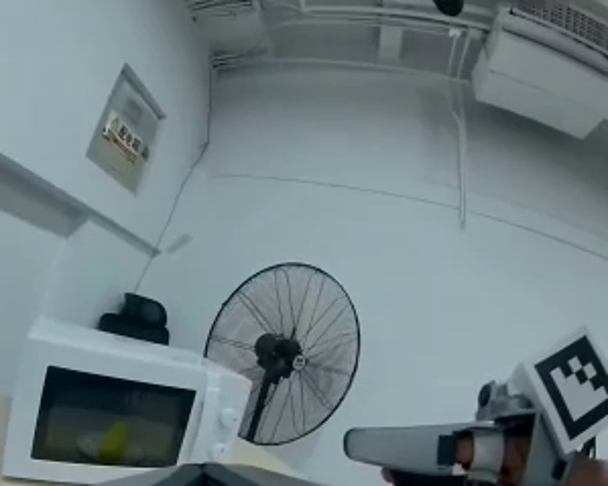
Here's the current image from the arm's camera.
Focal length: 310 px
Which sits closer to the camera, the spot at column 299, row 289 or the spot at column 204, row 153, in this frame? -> The spot at column 299, row 289
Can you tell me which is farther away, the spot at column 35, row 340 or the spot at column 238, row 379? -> The spot at column 238, row 379
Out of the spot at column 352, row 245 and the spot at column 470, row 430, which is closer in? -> The spot at column 470, row 430
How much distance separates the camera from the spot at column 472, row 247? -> Approximately 193 centimeters
